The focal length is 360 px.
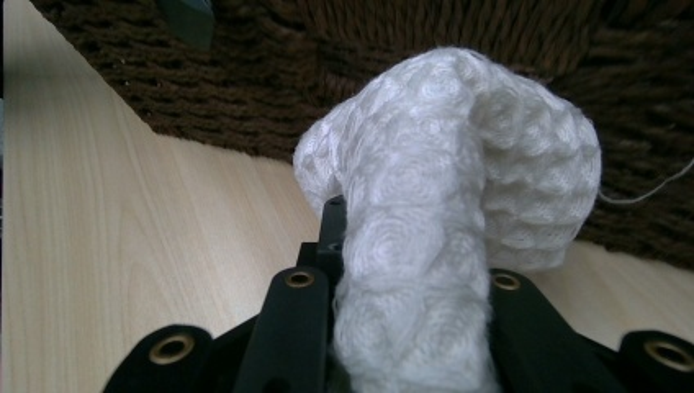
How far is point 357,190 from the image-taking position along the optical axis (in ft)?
0.241

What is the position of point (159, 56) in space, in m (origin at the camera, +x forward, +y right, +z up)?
(0.165, -0.087, 0.065)

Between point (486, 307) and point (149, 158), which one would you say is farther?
point (149, 158)

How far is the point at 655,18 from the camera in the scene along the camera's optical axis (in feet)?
0.259

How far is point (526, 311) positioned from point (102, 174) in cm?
24.9

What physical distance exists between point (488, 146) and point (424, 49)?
40 mm

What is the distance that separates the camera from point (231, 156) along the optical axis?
0.221 metres

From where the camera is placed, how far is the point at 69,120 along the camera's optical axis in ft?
0.841

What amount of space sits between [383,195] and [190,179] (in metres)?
0.178

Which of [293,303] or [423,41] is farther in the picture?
[423,41]

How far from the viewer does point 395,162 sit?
0.228 ft

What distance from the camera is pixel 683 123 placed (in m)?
0.101

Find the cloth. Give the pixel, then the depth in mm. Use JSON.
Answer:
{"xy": [442, 221], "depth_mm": 65}

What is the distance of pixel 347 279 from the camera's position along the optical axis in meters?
0.066

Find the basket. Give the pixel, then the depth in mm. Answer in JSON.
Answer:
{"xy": [328, 74], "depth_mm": 136}

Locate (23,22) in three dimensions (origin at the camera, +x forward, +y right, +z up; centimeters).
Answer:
(34.4, -31.2, 16.9)

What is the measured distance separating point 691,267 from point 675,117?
0.301ft

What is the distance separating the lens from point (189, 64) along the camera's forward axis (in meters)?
0.164

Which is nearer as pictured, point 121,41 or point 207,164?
point 121,41
